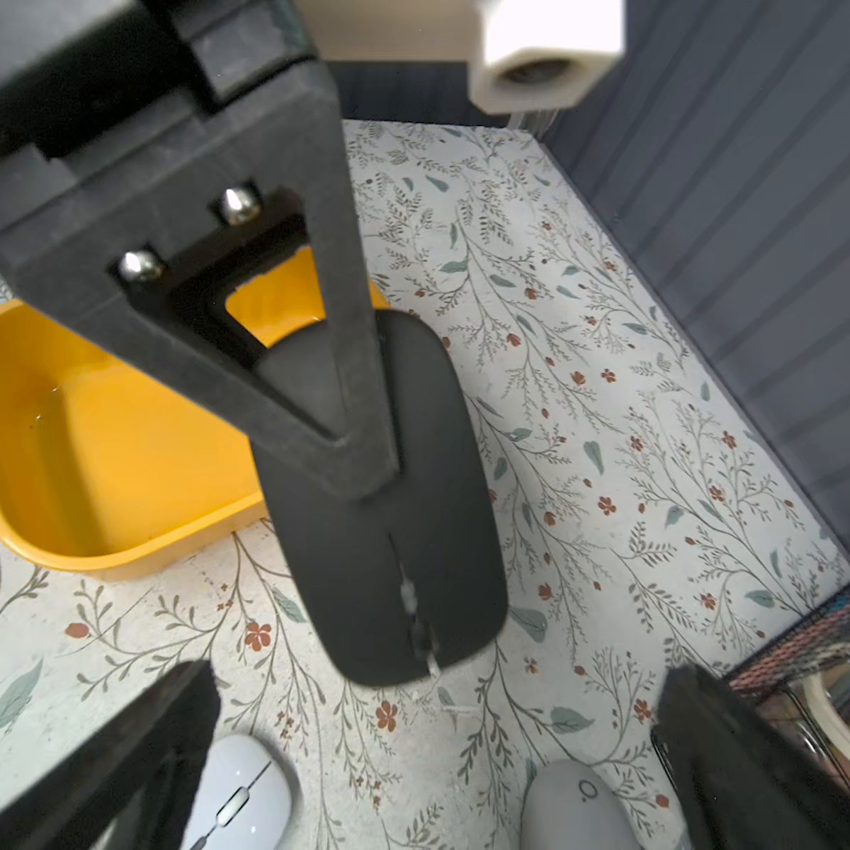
Input: Assuming identical actual sizes, which would cover more pixels: the white mouse near <241, 807> or the black mouse near <392, 559>?
Output: the black mouse
Input: Exchanging the white mouse near <241, 807> with the black mouse near <392, 559>, does the white mouse near <241, 807> travel toward the image's left or right side?
Output: right
Input: After mirroring the image left-to-right, which would appear higher, the white mouse near <241, 807> or the black mouse near <392, 559>?
Output: the black mouse
Input: If a text caption were centered exactly between the black mouse near <392, 559> and the white mouse near <241, 807>, on which side of the caption would the black mouse near <392, 559> be: left or right?
Output: right
